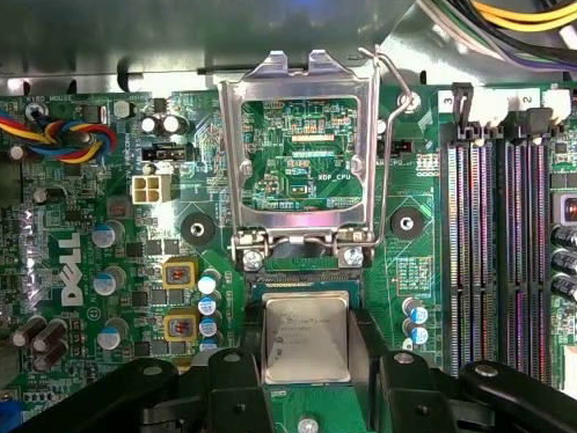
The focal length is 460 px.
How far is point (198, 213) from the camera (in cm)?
16.5
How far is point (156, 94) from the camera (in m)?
0.163
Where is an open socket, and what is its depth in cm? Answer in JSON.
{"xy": [299, 219], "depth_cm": 16.3}
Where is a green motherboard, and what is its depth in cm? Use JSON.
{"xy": [84, 239], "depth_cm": 16.5}
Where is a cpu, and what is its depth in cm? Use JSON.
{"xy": [308, 338], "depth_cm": 15.7}
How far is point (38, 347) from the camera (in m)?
0.155
